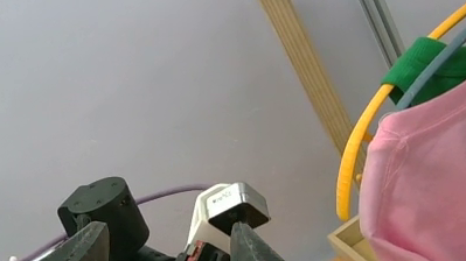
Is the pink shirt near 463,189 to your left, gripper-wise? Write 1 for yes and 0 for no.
0
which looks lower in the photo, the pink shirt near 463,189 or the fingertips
the fingertips
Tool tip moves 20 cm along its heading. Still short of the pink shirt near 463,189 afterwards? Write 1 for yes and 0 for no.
0
